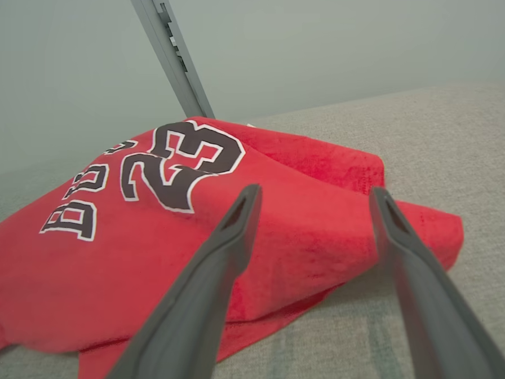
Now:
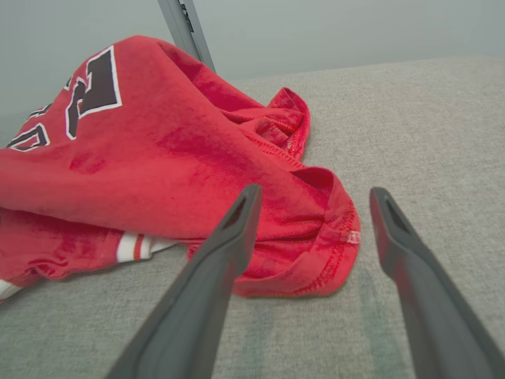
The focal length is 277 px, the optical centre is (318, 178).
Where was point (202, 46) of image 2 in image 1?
[197, 86]
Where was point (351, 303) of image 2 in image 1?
[339, 335]
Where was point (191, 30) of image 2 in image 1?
[185, 70]
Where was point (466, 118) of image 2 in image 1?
[442, 149]
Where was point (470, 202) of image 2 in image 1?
hidden
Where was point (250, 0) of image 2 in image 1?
[241, 45]
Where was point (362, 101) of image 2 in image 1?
[346, 138]
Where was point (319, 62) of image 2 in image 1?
[309, 96]
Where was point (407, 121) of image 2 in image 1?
[387, 156]
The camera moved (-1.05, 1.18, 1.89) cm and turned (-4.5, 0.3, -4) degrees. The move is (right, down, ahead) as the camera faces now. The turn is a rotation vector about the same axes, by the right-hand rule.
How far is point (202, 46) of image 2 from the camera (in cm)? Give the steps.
In image 1: (197, 86)
Lens distortion: small
Without the rotation = (197, 86) rotated by (4.5, -0.3, 4) degrees = (199, 52)
Disparity in y = 52 - 46 = 6 px, too small to triangulate
Estimated depth ≈ 58.0 cm
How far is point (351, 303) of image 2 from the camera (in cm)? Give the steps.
In image 1: (339, 335)
Lens distortion: small
Without the rotation = (339, 335) rotated by (4.5, -0.3, 4) degrees = (327, 308)
Disparity in x = 327 - 351 = -24 px
Pixels from centre = 327 - 318 = 9 px
Depth = (focal length * move right - pixels from centre * move ahead) / disparity = (277 * (-1.05) - 9 * 1.89) / (-24) = (-290.85 - 17.01) / (-24) = -307.86 / (-24) = 12.8 cm
